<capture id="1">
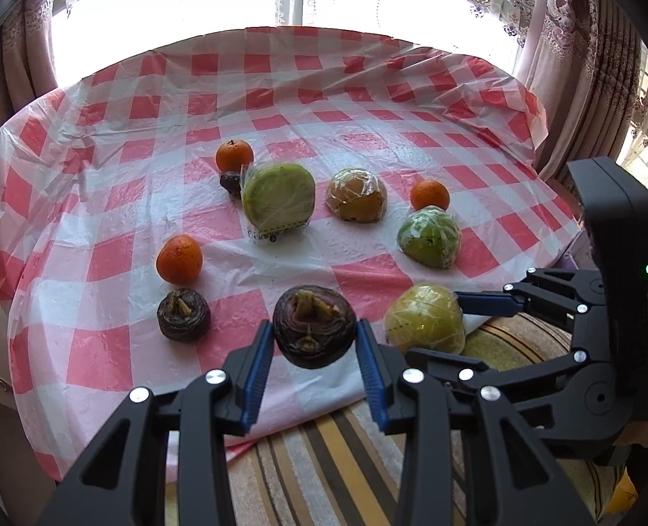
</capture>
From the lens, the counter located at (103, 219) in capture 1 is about 23 centimeters away.
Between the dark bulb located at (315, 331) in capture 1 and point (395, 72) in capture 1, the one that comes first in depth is the dark bulb located at (315, 331) in capture 1.
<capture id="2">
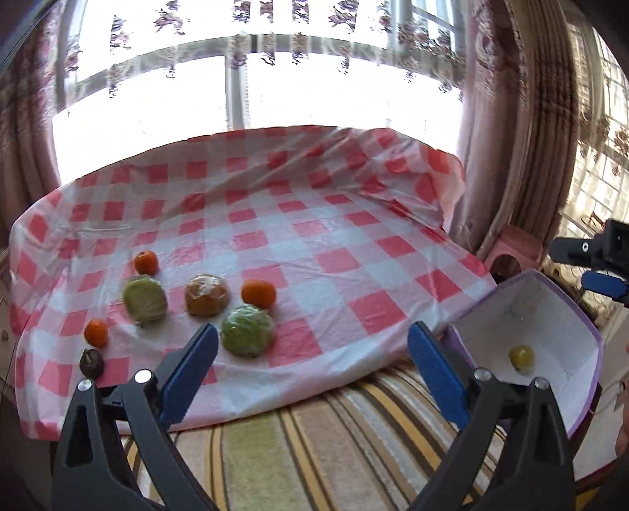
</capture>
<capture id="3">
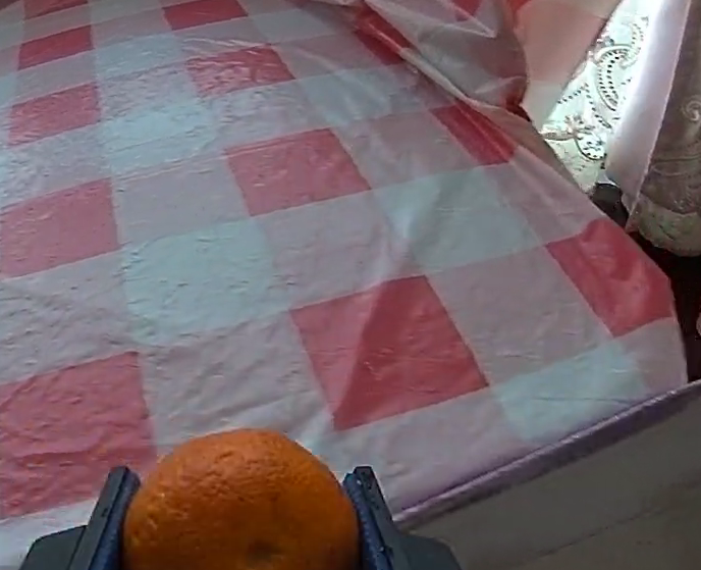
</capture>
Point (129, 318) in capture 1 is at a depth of 17 centimeters.
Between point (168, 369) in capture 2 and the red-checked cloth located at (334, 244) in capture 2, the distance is 36 centimeters.
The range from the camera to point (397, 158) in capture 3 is 30 centimeters.
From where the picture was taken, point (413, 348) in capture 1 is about 15 centimeters away.
